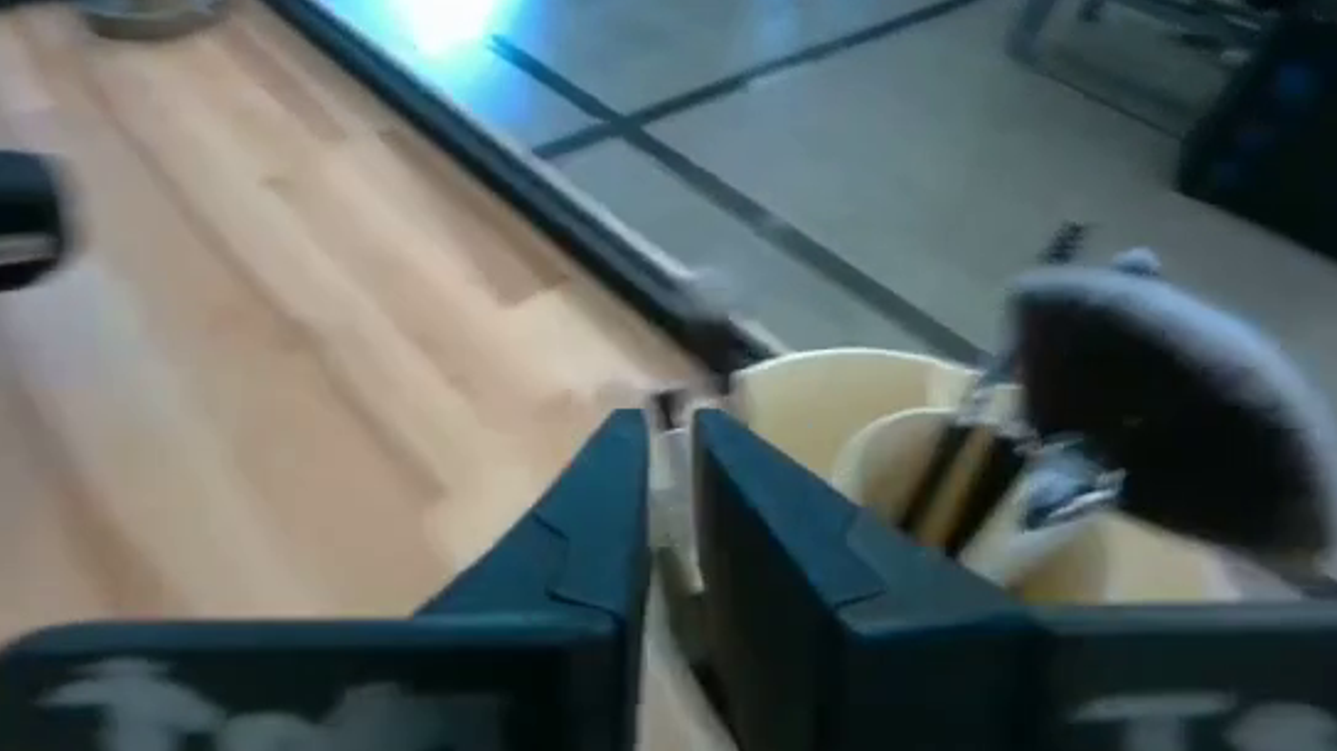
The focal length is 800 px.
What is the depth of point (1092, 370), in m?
0.17
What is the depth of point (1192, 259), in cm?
192.0
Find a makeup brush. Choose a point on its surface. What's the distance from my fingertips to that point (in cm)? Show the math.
Where the fingertips would meet: at (684, 449), depth ~ 10.9 cm
Makeup brush: at (1156, 377), depth ~ 15.6 cm
Forward = object depth - fingertip depth = 15.6 - 10.9 = 4.7 cm
Right of the fingertips ~ 9.8 cm
Down from the fingertips ~ -0.6 cm
Total distance = sqrt(forward**2 + right**2 + down**2) = sqrt(4.7**2 + 9.8**2 + (-0.6)**2) = 10.9 cm
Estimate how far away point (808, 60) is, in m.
2.52
